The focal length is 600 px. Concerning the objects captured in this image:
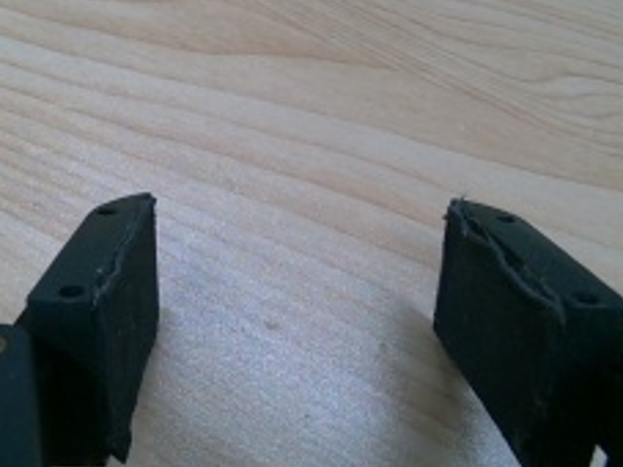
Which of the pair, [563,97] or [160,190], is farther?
[563,97]

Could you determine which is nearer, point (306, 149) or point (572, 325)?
point (572, 325)

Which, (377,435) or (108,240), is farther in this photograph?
(377,435)

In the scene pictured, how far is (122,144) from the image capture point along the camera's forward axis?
0.420 ft

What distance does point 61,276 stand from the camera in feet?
0.223

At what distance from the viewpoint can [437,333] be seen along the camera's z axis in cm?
11.0

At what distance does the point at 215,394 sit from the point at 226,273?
0.078ft

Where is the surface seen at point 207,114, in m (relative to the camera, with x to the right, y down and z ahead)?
(-0.024, -0.028, 0.136)

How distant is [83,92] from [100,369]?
0.297 ft

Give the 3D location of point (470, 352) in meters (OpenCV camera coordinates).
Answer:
(0.022, 0.017, 0.087)

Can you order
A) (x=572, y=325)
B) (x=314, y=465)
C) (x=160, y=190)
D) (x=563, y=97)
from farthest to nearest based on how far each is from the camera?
(x=563, y=97)
(x=160, y=190)
(x=314, y=465)
(x=572, y=325)

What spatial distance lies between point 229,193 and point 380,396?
0.050 meters

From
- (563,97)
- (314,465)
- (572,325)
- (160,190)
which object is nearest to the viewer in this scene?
(572,325)

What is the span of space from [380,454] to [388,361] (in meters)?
0.016

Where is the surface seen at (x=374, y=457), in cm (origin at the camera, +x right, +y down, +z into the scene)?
(1.0, 3.6, 9.7)

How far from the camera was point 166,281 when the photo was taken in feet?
0.360

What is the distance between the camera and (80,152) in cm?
12.5

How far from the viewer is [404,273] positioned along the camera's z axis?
0.386 ft

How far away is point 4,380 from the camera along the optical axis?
2.26 inches

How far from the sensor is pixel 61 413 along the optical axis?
6.7 cm

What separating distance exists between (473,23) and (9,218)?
131 mm

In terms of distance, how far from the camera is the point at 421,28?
165 millimetres
